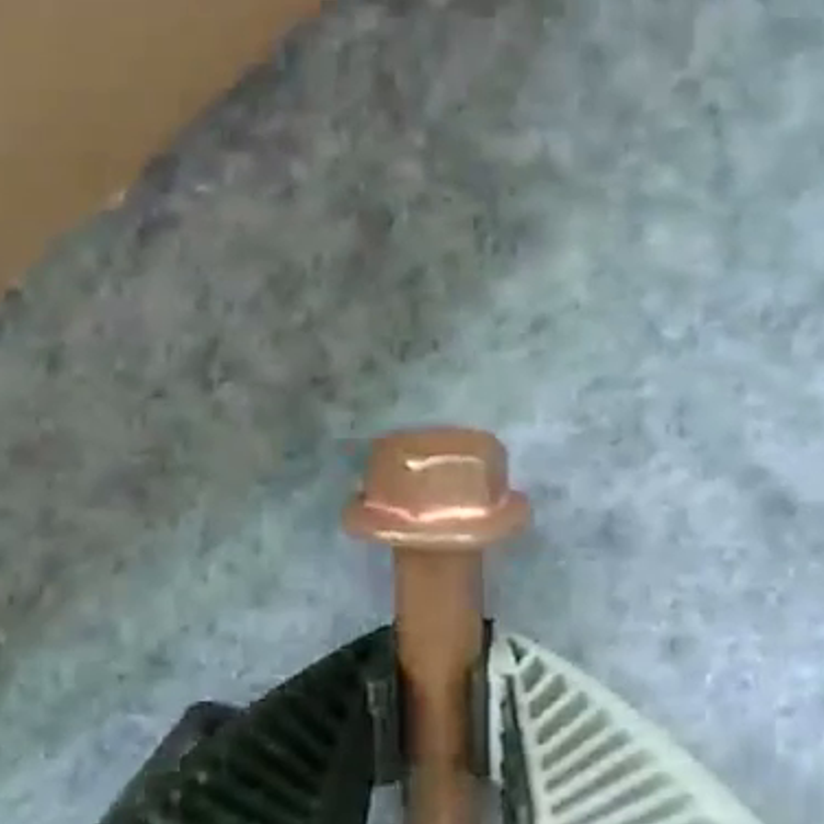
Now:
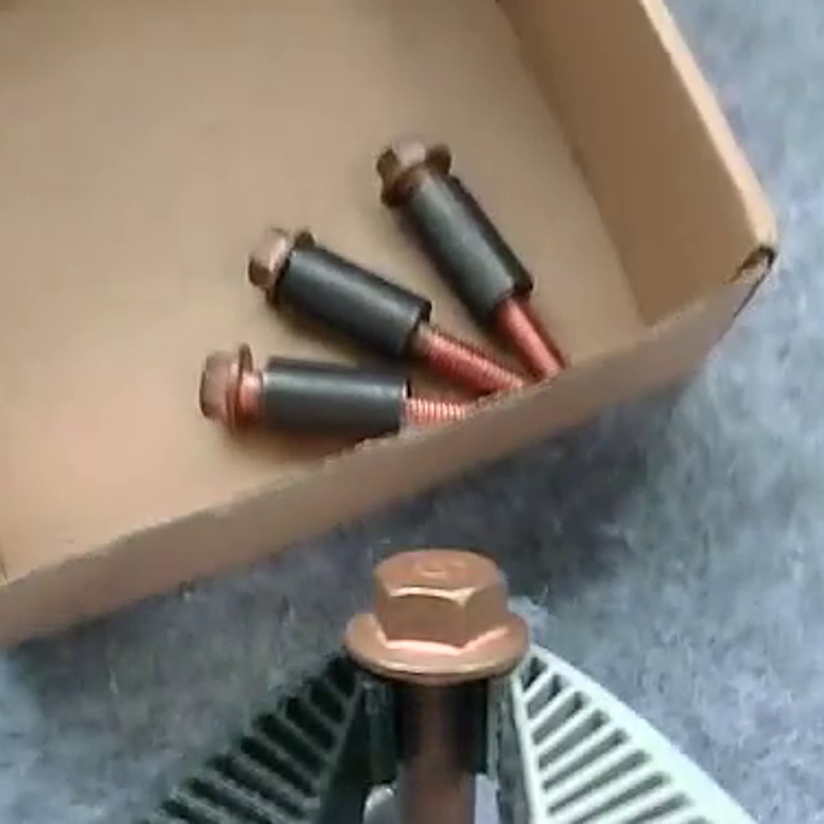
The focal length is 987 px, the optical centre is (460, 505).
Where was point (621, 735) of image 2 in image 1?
on the gripper
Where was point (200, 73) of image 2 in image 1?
out of view
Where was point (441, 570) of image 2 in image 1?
moved
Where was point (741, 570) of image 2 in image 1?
[800, 155]
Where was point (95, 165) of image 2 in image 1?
out of view
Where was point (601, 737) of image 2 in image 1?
on the gripper
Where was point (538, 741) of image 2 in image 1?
on the gripper
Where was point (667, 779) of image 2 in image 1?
on the gripper
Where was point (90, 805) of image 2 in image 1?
out of view
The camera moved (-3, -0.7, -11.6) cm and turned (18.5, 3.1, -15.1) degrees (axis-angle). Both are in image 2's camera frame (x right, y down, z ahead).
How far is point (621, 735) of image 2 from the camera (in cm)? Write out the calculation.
Same point in image 1: it moves with the camera, so can't triangulate
Depth by eye ≈ 10.4 cm
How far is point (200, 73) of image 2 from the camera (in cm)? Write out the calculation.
Same point in image 1: out of view, so can't triangulate
Depth by eye ≈ 27.9 cm
